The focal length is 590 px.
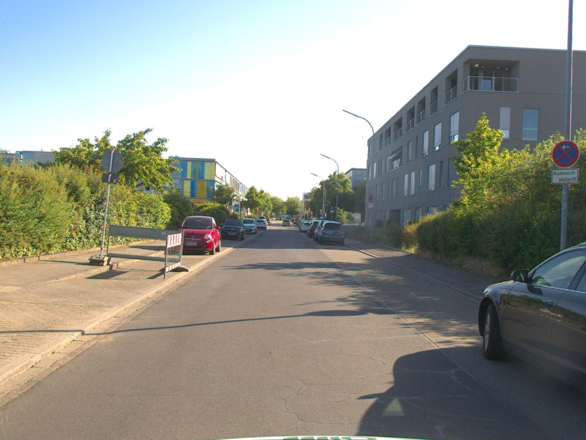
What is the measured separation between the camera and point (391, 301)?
38.2 ft

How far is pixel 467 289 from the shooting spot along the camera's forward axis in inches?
578

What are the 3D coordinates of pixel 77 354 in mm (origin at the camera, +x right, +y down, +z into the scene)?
(-2422, 1441, 6671)

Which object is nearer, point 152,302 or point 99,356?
point 99,356

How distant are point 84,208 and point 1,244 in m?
5.53

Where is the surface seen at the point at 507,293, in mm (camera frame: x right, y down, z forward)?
(2442, 793, 6704)

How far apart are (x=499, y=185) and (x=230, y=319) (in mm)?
12152

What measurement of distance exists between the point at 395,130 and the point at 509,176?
62.9 metres

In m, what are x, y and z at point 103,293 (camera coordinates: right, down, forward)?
(-3.47, 1.29, 10.88)

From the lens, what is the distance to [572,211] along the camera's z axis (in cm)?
1381

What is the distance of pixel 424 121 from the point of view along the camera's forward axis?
61614mm

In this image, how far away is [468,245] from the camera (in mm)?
21250

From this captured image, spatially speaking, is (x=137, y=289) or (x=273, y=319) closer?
(x=273, y=319)

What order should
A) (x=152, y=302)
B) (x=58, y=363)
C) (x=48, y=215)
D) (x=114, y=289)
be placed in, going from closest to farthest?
(x=58, y=363)
(x=152, y=302)
(x=114, y=289)
(x=48, y=215)

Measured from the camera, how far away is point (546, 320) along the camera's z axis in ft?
18.8

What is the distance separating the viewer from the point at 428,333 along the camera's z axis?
8382 mm

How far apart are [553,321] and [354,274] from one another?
1190cm

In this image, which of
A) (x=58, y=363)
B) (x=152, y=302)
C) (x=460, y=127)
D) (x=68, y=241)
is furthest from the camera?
(x=460, y=127)

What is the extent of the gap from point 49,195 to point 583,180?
45.6 ft

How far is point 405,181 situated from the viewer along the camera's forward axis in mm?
70834

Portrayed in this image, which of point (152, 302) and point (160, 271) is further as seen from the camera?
point (160, 271)

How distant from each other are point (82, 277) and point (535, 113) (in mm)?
46493

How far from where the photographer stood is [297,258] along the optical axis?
23.2 m
